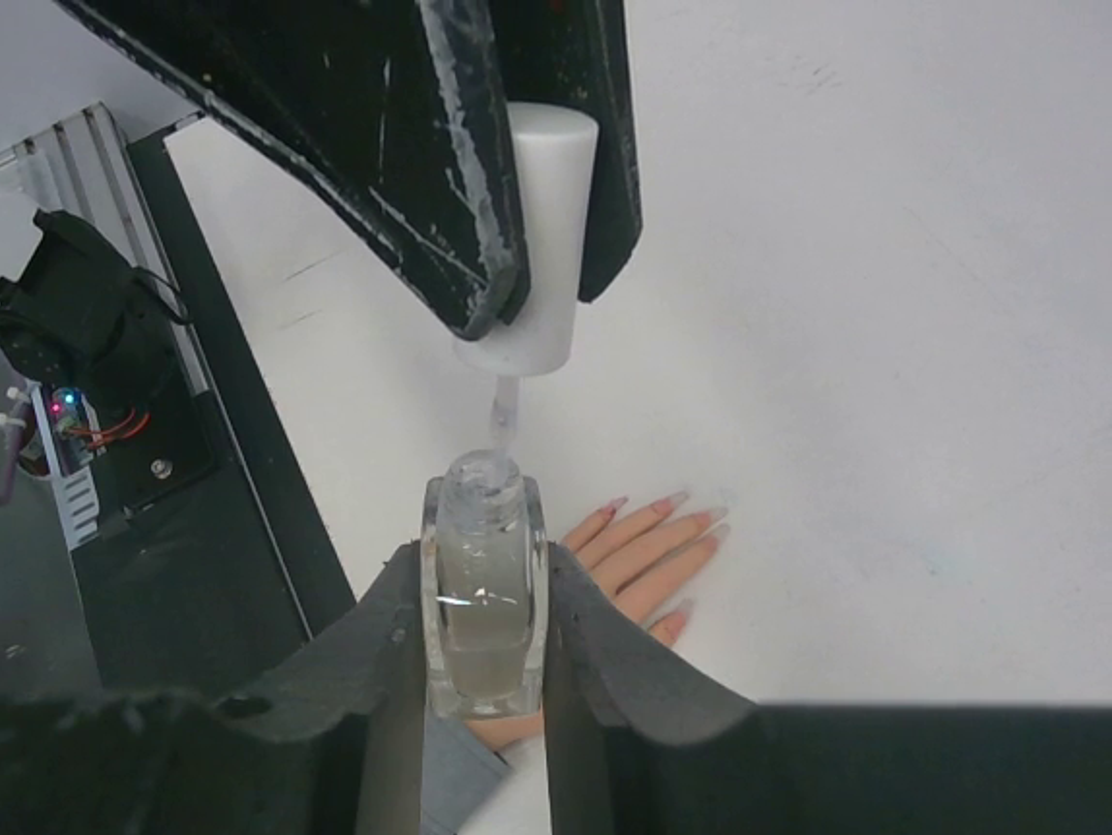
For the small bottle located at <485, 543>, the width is 0.02 m.
